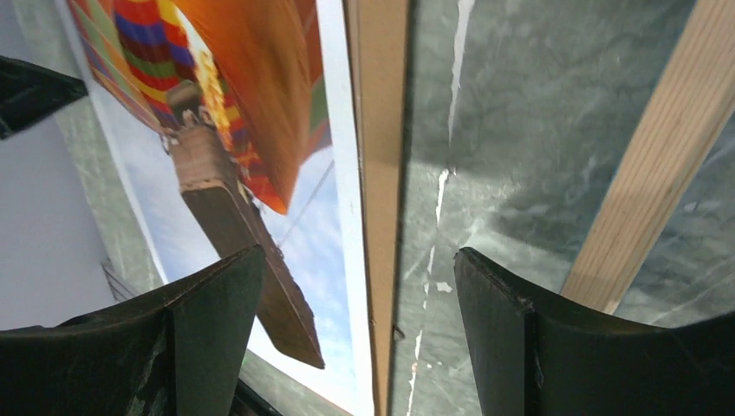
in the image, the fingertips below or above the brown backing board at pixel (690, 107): below
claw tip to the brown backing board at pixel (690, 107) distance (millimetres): 111
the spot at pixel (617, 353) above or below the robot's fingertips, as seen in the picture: below
